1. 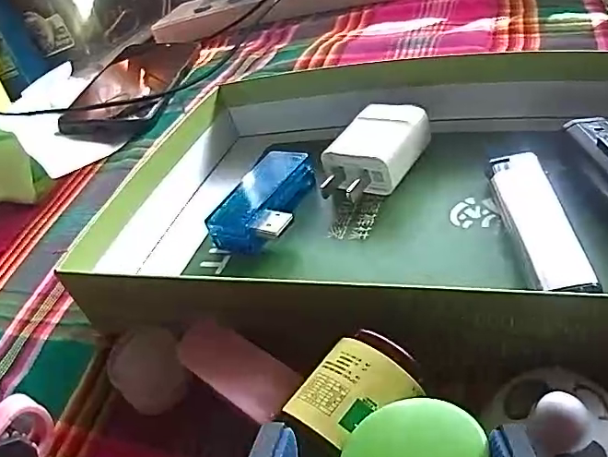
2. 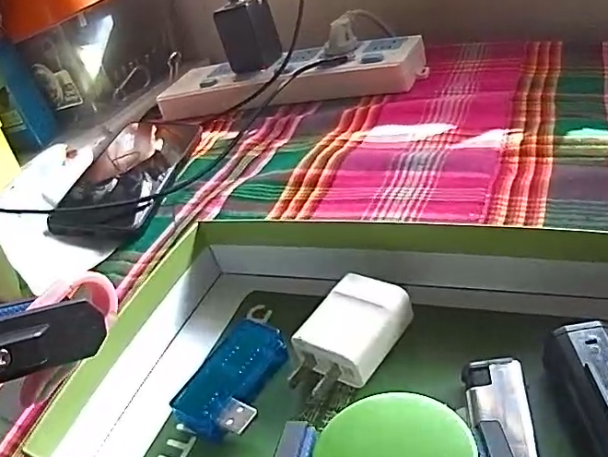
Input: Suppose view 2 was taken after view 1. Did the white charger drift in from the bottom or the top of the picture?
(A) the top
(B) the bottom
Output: A
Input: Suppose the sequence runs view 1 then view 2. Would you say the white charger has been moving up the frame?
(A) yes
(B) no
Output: B
